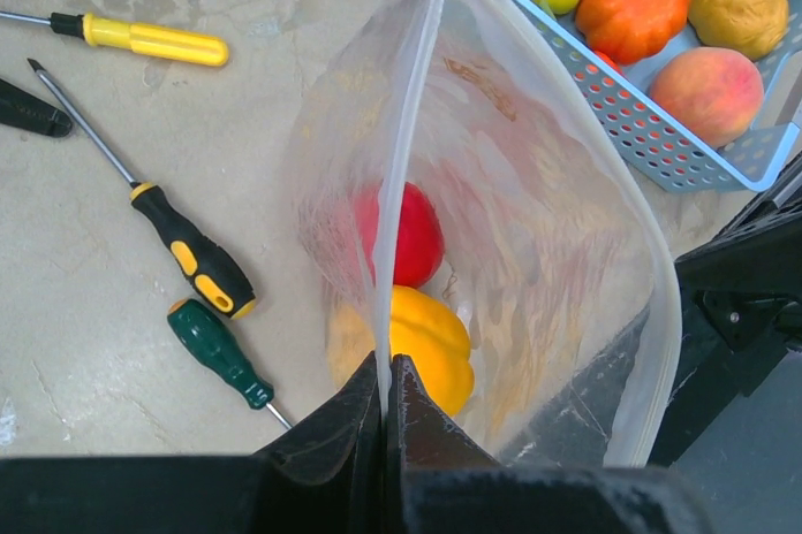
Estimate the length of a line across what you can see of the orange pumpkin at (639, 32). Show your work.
Real size ~ 7.0 cm
Edges: (582, 32), (679, 32)
Size in pixels = 679 - 582 = 97 px
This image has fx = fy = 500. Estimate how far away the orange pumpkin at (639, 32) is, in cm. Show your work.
Distance = focal length * real size / size in pixels = 500 * 7.0 / 97 = 36.1 cm
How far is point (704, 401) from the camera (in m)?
0.44
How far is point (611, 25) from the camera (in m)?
0.36
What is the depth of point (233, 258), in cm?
34.0
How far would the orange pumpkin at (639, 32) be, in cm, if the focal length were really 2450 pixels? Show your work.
Distance = focal length * real size / size in pixels = 2450 * 7.0 / 97 = 176.8 cm
